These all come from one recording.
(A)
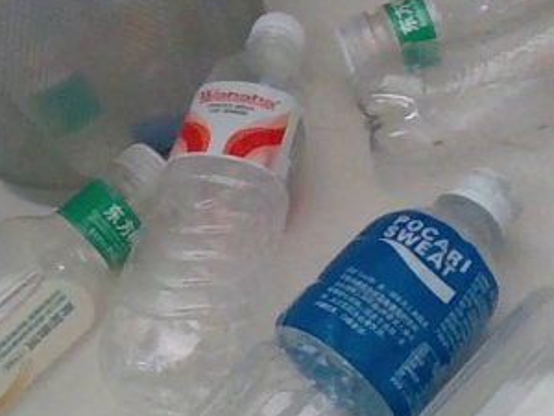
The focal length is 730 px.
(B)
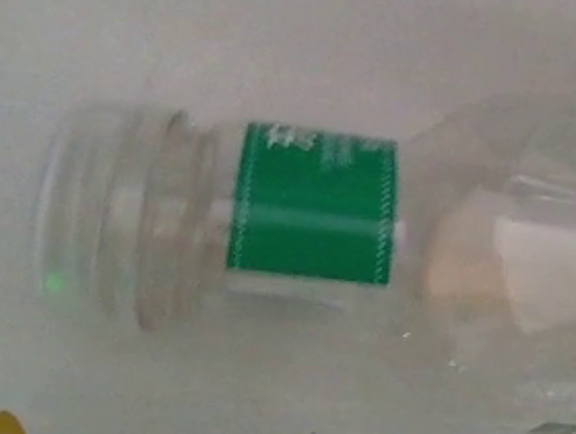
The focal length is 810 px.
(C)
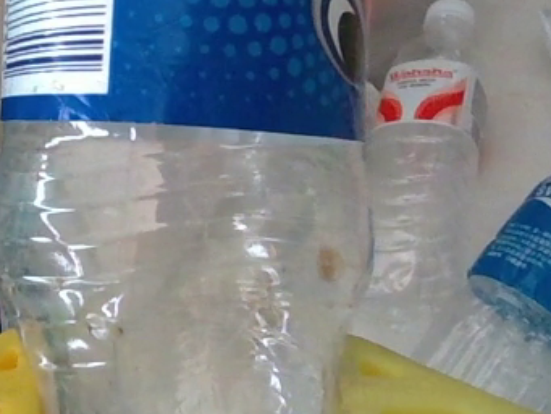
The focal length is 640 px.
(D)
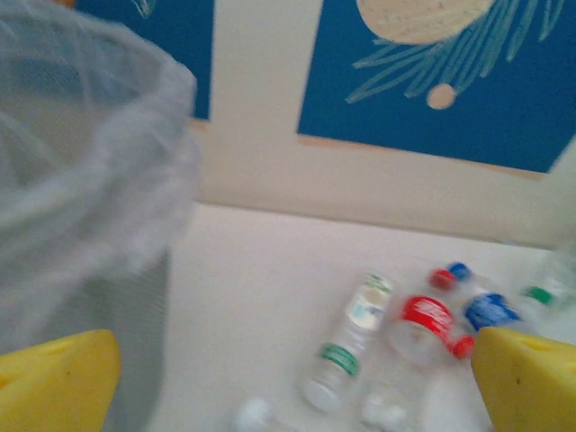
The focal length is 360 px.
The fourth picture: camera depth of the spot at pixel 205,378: 13.7 inches
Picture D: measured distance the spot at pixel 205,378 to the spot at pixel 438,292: 12.0 inches
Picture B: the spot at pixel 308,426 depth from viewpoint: 7.1 inches
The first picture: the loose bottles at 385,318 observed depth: 10.4 inches
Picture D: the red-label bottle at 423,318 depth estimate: 14.7 inches
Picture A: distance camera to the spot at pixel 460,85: 13.4 inches
